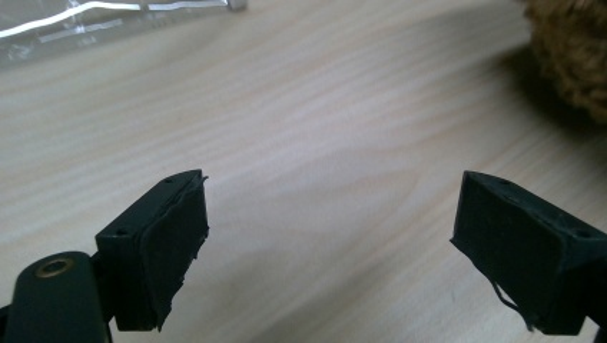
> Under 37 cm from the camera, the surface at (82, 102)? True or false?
true
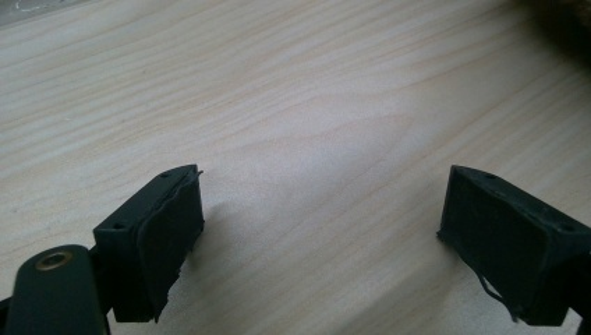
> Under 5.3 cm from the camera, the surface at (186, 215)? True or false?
false
